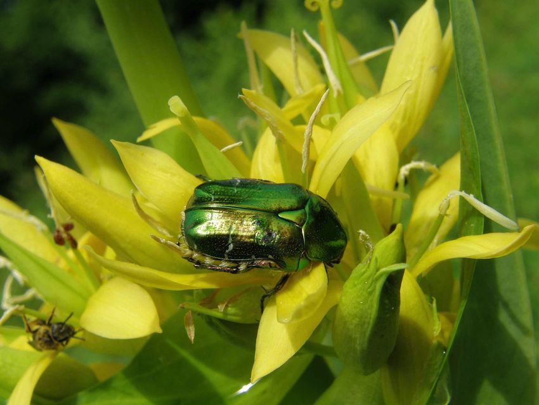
[request] I'm about to grab the shiny beetle shell at (259, 226). How wide is it? Roughly is fine.
[reply] About 9 mm.
[request] From end to end, how long is the shiny beetle shell at (259, 226)? Roughly is fine.
[reply] close to 17 mm
[request] Width of the green flower bud at (371, 307) please. Roughly is fine.
[reply] Probably around 6 mm.
